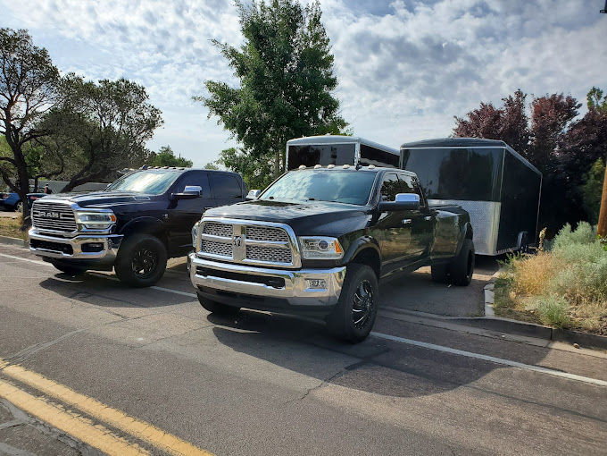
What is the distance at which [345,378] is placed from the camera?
166 inches

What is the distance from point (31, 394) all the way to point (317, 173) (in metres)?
4.40

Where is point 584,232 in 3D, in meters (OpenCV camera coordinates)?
(6.96, 0.10, 11.64)

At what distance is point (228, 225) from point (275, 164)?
16.2m

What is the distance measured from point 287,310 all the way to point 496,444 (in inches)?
90.7

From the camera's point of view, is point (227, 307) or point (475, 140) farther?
point (475, 140)

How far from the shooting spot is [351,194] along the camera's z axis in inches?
242

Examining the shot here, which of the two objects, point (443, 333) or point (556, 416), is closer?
point (556, 416)

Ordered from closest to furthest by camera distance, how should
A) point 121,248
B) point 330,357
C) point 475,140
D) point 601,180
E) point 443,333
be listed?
1. point 330,357
2. point 443,333
3. point 121,248
4. point 475,140
5. point 601,180

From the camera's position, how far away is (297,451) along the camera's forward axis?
9.74 feet

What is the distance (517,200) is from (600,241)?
5.07 m

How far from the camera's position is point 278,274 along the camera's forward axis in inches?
190

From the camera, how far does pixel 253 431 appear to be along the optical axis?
10.5 ft

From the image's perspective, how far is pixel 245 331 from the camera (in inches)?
217

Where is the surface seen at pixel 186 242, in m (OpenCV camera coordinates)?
(-2.20, 0.28, 8.80)

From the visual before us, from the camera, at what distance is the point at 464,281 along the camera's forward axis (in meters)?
8.92

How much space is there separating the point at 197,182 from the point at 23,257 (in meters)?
4.35

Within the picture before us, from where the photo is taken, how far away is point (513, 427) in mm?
3443

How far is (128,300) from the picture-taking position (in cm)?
682

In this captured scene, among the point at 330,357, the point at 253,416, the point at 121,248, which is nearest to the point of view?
the point at 253,416

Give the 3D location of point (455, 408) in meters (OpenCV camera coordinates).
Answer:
(1.21, 1.42, 3.72)

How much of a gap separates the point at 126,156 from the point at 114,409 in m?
27.2

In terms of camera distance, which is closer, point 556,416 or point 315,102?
point 556,416
